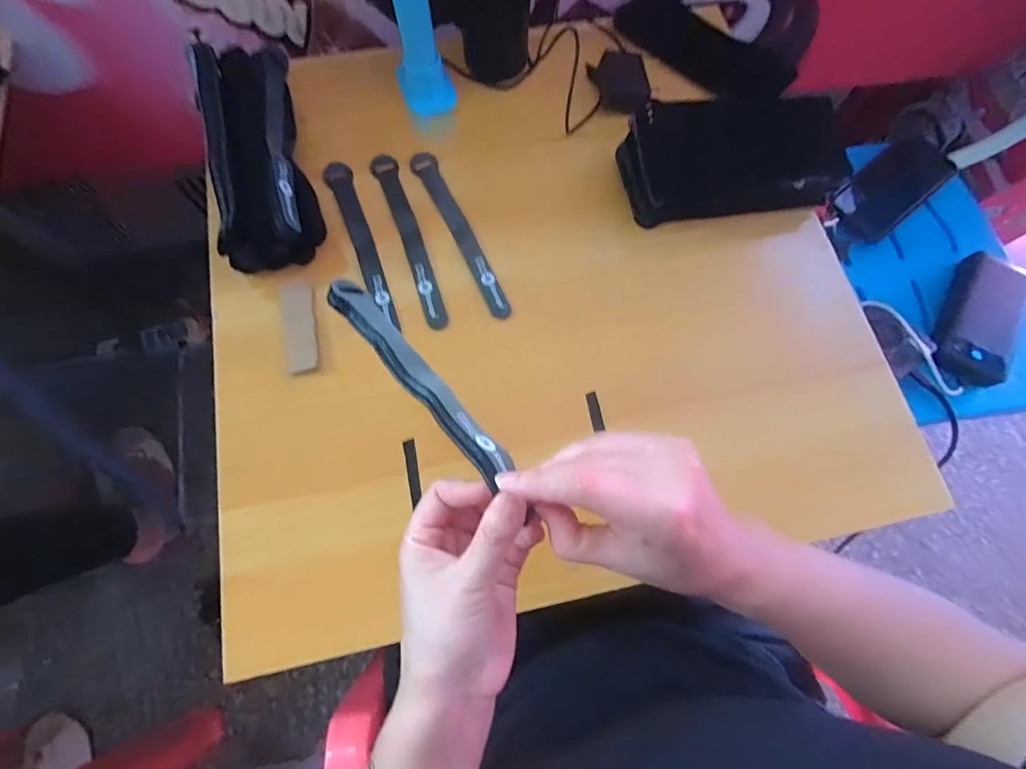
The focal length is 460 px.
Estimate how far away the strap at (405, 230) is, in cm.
43.9
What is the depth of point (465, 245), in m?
0.440
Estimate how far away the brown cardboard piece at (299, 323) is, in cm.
41.5
